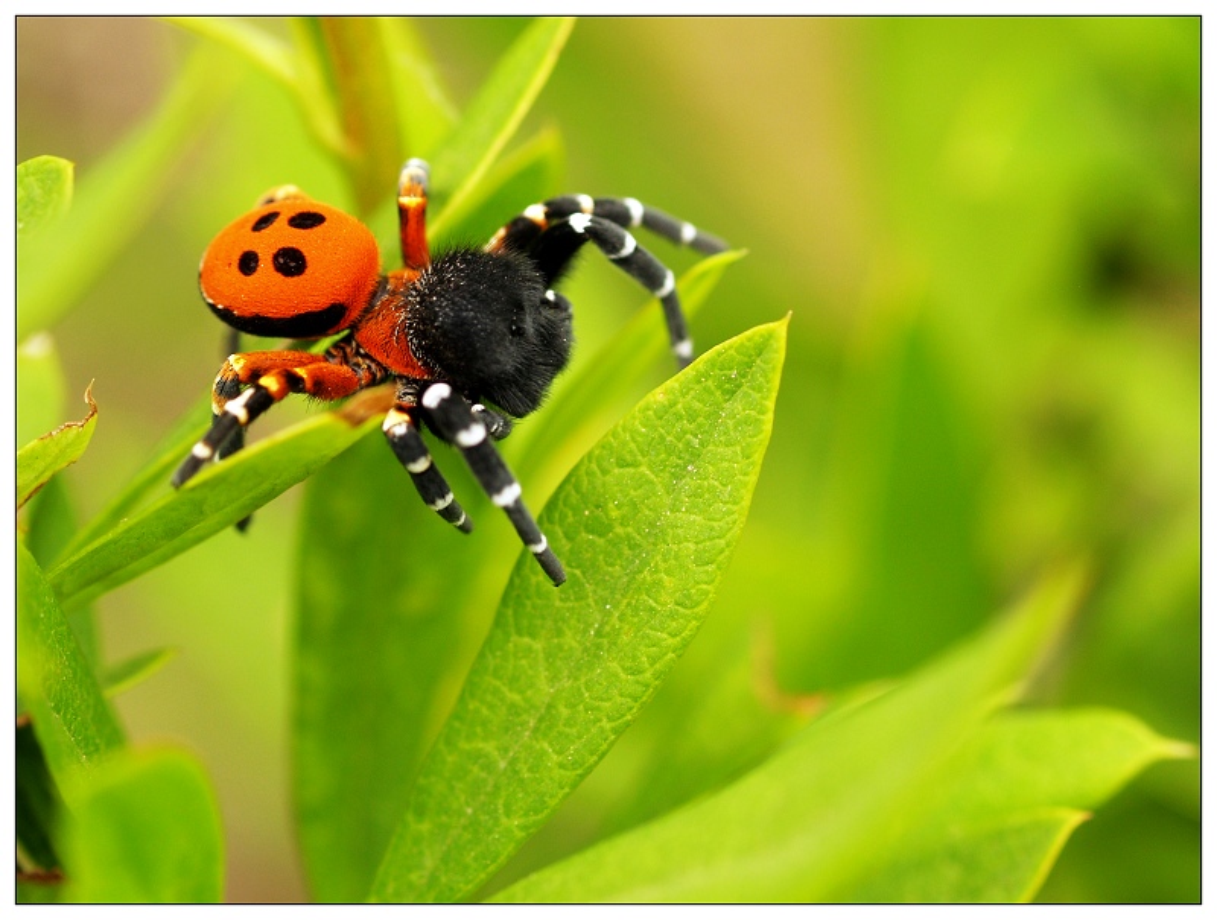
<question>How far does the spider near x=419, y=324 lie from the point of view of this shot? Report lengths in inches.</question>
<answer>Around 2.0 in</answer>
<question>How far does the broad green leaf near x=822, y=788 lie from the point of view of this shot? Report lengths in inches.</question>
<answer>Around 1.6 in</answer>
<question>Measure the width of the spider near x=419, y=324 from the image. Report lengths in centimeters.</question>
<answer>Around 1.0 cm</answer>
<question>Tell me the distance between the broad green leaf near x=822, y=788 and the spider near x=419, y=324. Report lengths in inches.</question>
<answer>Around 0.7 in</answer>
